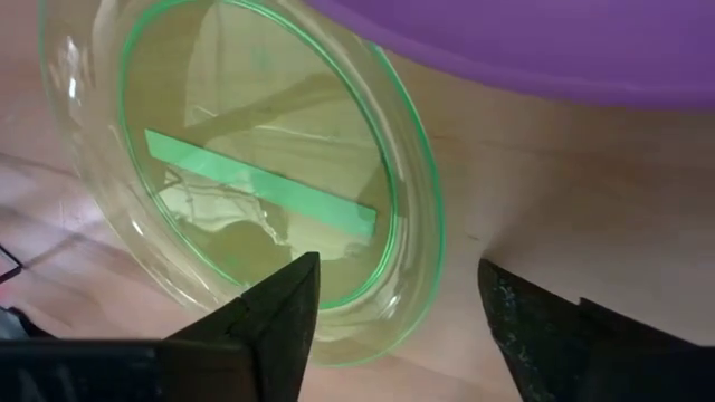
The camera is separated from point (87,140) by 16.4 centimetres.
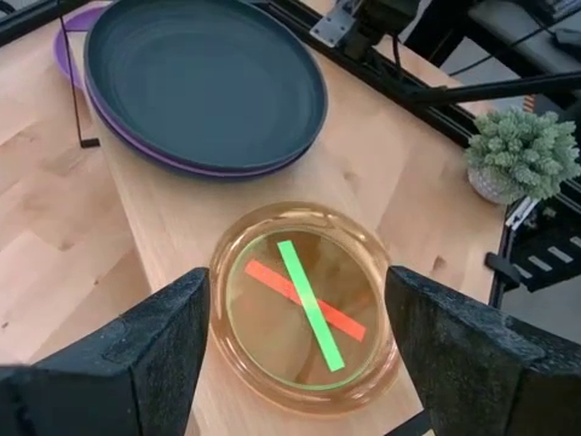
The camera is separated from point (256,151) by 31.1 centimetres.
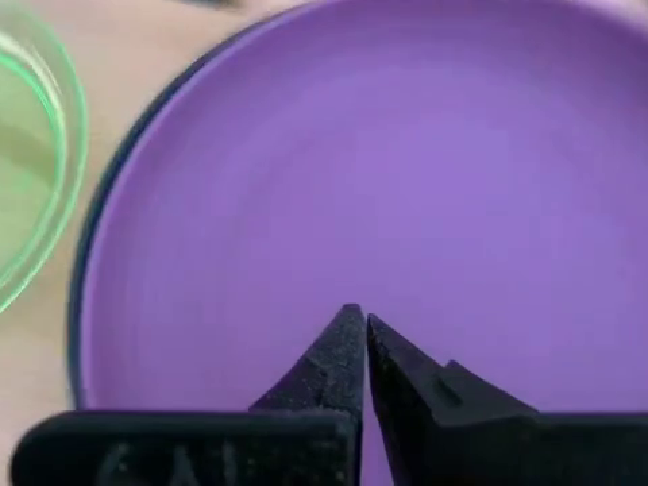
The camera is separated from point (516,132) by 14.6 centimetres.
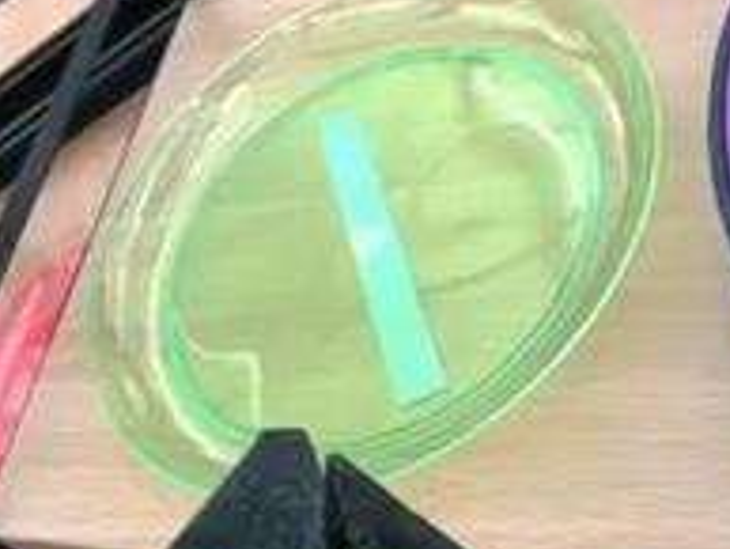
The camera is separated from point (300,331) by 30.4 centimetres.
